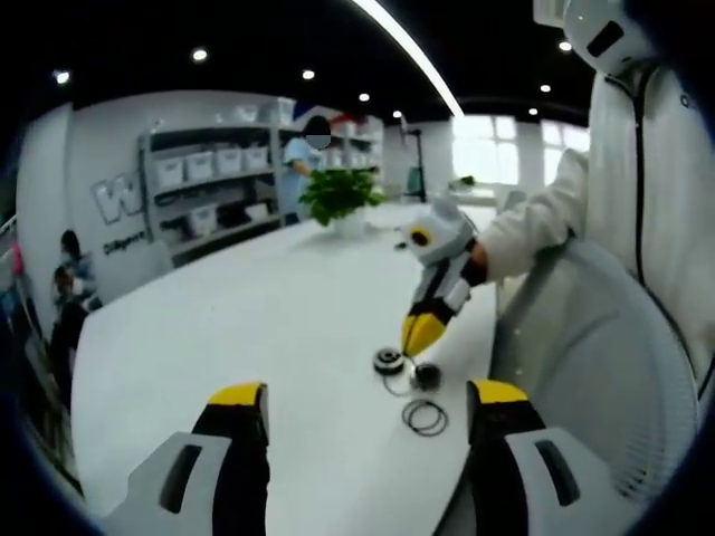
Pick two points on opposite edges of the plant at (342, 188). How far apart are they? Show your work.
Real span ≈ 28.8 cm
Edge pixels: (306, 204), (371, 177)
Apparent span = √((371 - 306)² + (204 - 177)²) = 70 px
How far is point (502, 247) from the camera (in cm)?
28.0
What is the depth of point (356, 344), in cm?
36.5
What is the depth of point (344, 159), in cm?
352.6
